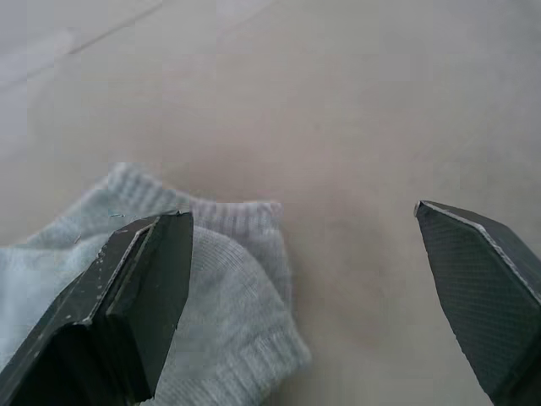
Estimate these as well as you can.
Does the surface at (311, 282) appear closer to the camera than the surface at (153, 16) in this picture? yes
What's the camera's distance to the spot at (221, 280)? about 10.6 cm
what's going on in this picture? a gripper's two dark jaws are over a plain beige surface, with a light grey knitted piece of fabric with ribbed edges lying under the left one.
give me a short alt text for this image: grey knit fabric beneath a robot gripper
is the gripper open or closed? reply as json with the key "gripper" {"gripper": "open"}
